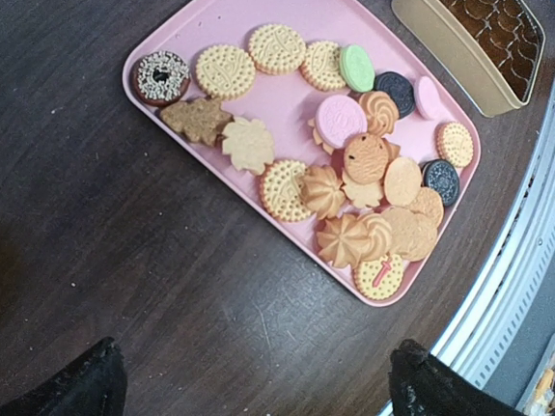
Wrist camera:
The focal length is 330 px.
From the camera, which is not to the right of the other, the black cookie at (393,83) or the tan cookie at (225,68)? the tan cookie
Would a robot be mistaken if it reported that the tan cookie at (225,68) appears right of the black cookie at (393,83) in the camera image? yes
